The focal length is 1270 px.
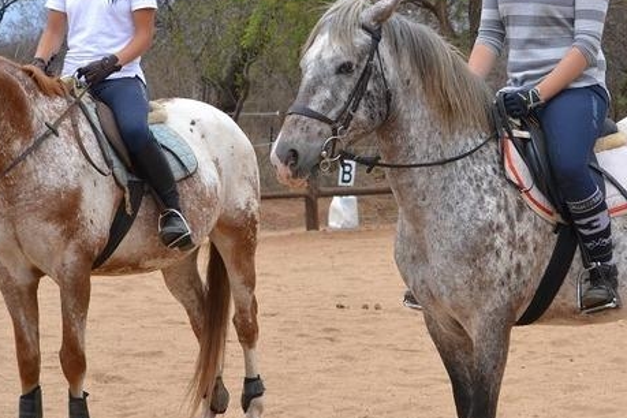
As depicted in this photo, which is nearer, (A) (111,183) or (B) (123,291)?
(A) (111,183)

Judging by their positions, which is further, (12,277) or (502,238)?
(12,277)

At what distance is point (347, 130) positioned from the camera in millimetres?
4457

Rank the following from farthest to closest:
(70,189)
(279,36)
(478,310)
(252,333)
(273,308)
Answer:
(279,36) > (273,308) > (252,333) > (70,189) > (478,310)

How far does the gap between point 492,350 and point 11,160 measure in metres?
2.61

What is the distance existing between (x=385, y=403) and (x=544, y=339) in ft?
7.61

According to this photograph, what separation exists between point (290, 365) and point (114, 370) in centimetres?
123

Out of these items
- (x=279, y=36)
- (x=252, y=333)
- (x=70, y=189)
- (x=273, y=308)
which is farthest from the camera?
(x=279, y=36)

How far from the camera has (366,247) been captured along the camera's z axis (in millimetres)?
15822

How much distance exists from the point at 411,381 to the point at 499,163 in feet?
12.5

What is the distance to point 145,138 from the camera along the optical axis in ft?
20.9

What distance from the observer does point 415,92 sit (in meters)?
4.67

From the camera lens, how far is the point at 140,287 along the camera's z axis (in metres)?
12.8

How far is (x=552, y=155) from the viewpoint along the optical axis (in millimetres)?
4693

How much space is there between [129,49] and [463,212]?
246 centimetres

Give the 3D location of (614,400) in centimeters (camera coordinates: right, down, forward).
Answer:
(177, 113, 747)

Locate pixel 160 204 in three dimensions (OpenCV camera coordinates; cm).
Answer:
(-78, -2, 650)

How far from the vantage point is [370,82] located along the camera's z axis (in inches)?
178

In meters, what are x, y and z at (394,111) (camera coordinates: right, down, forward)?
(0.30, -0.36, 4.65)

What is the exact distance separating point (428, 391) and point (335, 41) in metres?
4.01

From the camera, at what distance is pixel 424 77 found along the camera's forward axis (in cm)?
467

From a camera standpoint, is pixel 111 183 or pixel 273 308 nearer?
pixel 111 183

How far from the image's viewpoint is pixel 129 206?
6.41 m
